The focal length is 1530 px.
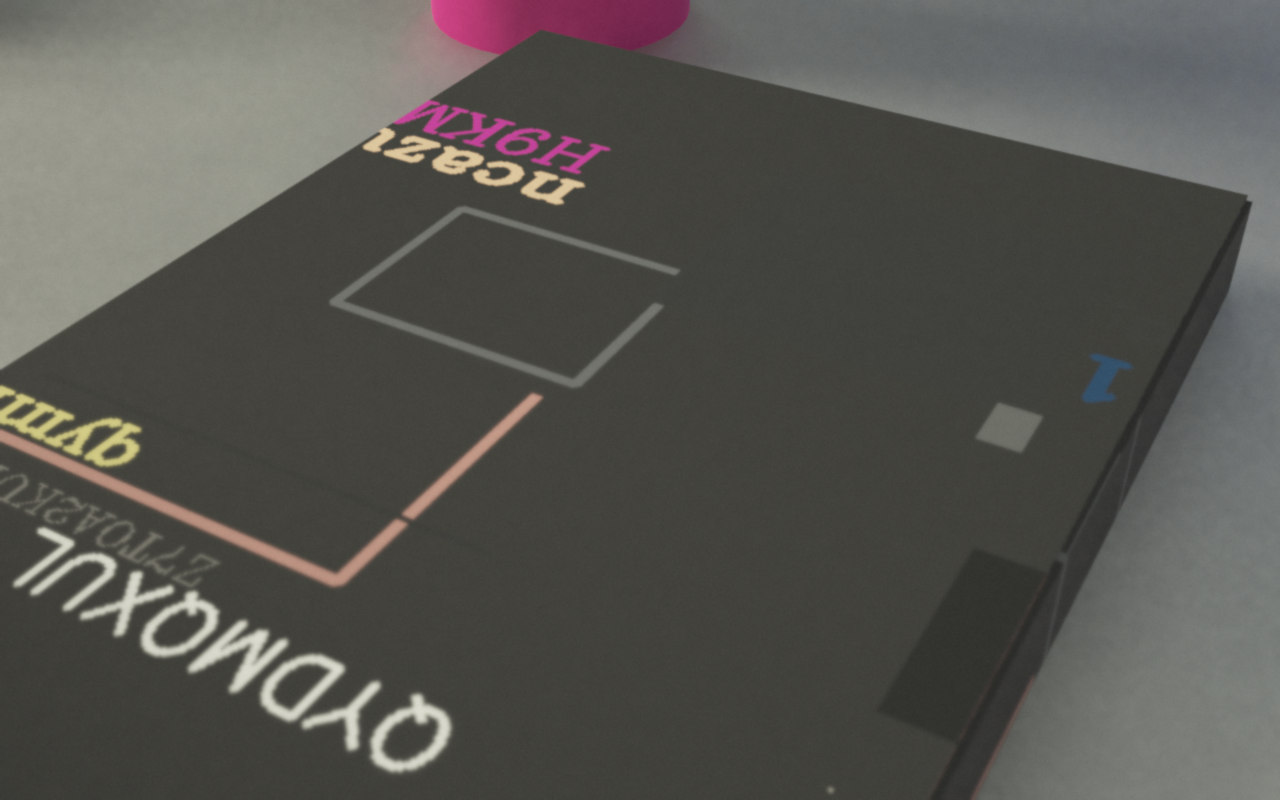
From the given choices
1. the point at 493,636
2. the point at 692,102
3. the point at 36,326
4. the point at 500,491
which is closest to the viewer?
the point at 493,636

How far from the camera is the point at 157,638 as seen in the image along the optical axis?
17.3 cm

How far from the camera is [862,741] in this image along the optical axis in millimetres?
161

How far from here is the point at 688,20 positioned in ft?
1.20

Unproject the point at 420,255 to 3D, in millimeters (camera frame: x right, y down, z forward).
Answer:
(-35, -23, 241)

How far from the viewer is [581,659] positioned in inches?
6.72

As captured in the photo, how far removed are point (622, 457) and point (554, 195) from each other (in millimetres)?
72

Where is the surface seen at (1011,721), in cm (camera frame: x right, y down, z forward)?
(4.5, 3.9, 18.6)

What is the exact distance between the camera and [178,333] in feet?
0.73

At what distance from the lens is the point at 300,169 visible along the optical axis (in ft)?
1.00

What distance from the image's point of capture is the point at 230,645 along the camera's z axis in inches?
6.79

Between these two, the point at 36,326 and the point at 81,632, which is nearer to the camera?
the point at 81,632

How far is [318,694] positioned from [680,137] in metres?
0.14

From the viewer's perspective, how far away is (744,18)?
1.204 feet

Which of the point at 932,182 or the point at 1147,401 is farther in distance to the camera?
the point at 932,182

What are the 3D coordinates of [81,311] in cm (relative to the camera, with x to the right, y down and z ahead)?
(-9.6, -1.5, 26.3)

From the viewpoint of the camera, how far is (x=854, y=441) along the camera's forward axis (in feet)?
0.67

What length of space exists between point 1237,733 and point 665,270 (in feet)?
0.34

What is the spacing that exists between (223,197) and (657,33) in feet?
0.37

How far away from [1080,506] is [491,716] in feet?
0.26

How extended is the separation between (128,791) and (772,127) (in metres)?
0.17

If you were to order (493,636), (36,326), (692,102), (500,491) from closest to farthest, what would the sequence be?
(493,636)
(500,491)
(36,326)
(692,102)
